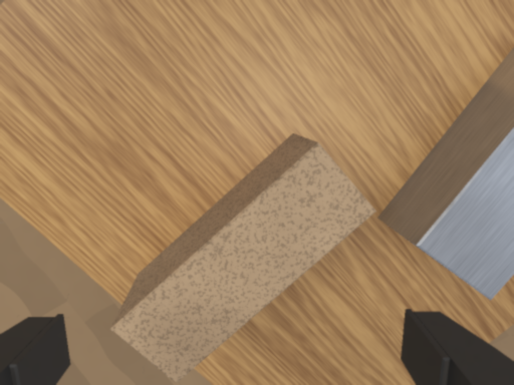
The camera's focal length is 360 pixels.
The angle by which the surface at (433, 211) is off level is 90 deg.
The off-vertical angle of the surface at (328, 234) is 90 deg.
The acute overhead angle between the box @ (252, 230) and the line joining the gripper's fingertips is 41 deg.
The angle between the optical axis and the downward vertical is 14 deg.
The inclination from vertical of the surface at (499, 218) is 90 deg.
